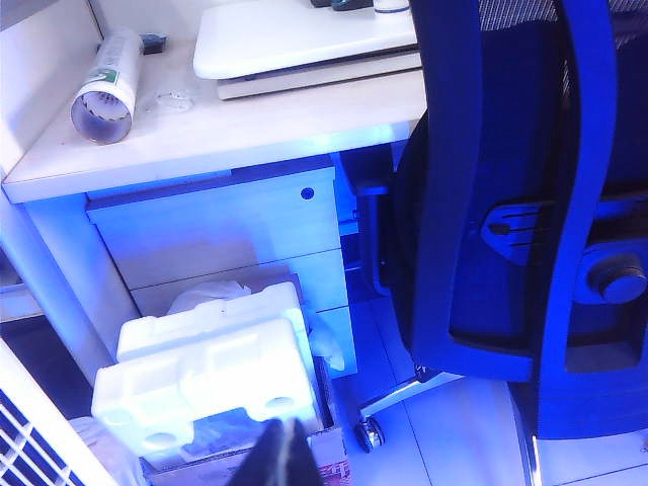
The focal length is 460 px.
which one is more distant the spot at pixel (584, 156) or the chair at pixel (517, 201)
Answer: the chair at pixel (517, 201)
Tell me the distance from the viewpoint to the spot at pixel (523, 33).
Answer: around 38.6 cm
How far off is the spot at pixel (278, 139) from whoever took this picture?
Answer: around 55.7 cm
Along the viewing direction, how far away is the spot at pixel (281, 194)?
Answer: around 80.2 cm
